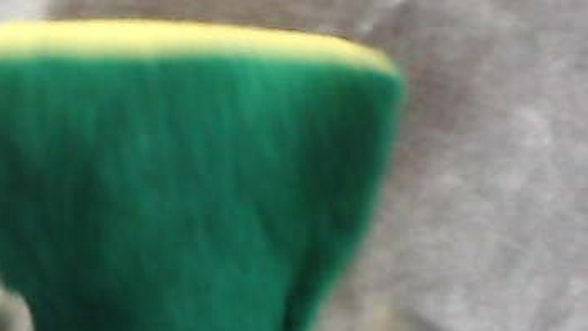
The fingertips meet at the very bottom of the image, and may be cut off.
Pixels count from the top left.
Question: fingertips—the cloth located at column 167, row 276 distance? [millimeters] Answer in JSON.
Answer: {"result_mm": 31}

